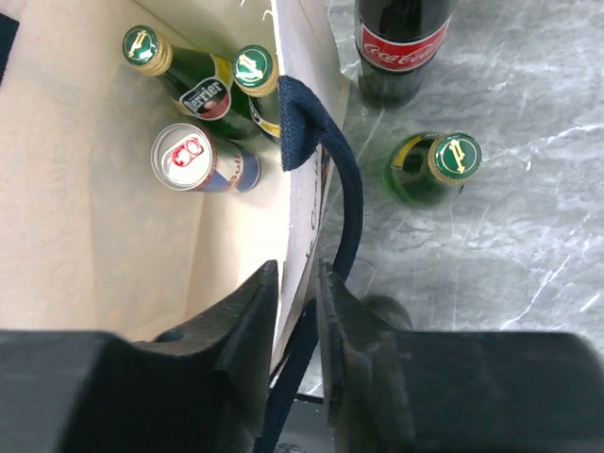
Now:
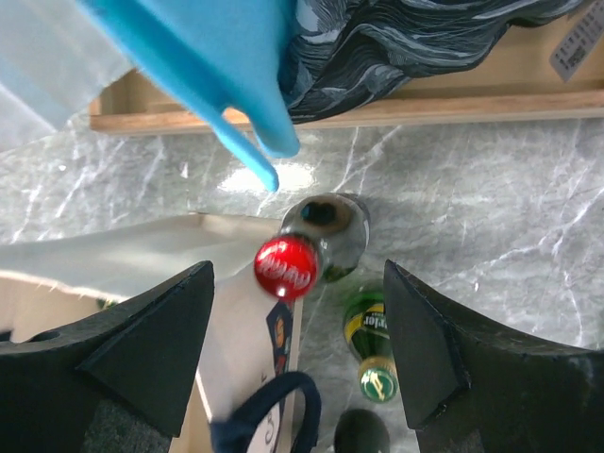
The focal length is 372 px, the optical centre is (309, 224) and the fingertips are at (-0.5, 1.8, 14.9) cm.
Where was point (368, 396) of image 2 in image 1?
[443, 167]
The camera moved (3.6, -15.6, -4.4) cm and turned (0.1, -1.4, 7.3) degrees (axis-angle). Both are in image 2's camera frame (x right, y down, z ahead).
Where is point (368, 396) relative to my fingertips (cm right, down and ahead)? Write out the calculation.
Same point in image 1: (443, 167)
Lens distortion: small
Without the rotation = (443, 167) rotated by (-0.1, 1.4, -7.3) degrees = (445, 150)
Shift in y = 150 - 396 = -246 px
Pixels from centre = 150 - 224 = -74 px
Depth = (focal length × move down - pixels from centre × move ahead) / shift = (372 × (-15.6) - (-74) × (-4.4)) / (-246) = (-5803.2 - 325.6) / (-246) = -6128.8 / (-246) = 24.9 cm
Right of the camera = (x - centre x) × depth / focal length = (368 - 309) × 24.9 / 372 = 3.9 cm
Down from the camera = (y - centre y) × depth / focal length = (396 - 224) × 24.9 / 372 = 11.5 cm
Offset = (right, down, depth) - fingertips = (3.9, 11.5, 24.9) - (-0.5, 1.8, 14.9) = (4.4, 9.7, 10.0) cm
Between the fingers? no
